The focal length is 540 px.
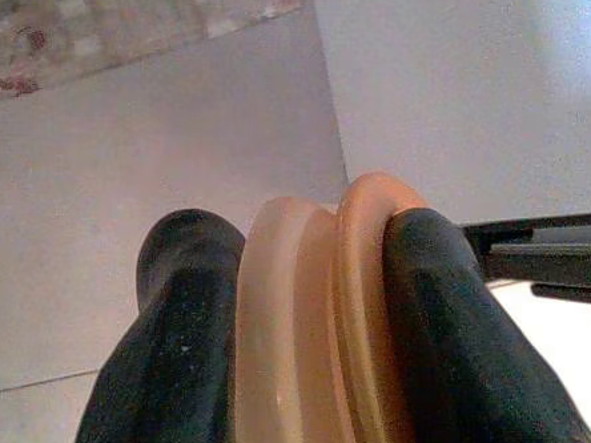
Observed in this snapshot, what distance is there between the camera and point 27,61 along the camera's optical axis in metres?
0.642

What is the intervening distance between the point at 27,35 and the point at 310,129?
0.367m

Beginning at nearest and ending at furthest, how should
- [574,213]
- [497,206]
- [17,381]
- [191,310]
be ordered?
[191,310]
[574,213]
[497,206]
[17,381]

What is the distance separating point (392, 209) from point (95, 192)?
619 mm

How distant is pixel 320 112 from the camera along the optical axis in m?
0.711

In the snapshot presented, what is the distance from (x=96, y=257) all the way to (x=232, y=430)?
2.096 ft

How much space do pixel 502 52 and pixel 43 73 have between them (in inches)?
20.85

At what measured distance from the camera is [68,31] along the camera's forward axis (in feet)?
2.134

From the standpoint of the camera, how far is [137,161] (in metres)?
0.667

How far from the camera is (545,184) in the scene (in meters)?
0.354

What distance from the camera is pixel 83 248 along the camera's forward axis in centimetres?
65.5

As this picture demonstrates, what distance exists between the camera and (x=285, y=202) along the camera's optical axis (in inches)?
4.12

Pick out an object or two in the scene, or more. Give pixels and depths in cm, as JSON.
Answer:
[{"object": "orange lid", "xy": [317, 351], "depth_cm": 7.2}]

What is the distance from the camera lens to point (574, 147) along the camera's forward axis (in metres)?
0.322

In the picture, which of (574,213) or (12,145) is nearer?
(574,213)

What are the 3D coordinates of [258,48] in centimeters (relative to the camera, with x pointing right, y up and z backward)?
(-4.7, 22.2, -69.5)

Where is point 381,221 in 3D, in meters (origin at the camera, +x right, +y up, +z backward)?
(0.015, 0.000, -0.093)

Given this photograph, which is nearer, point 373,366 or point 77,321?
point 373,366
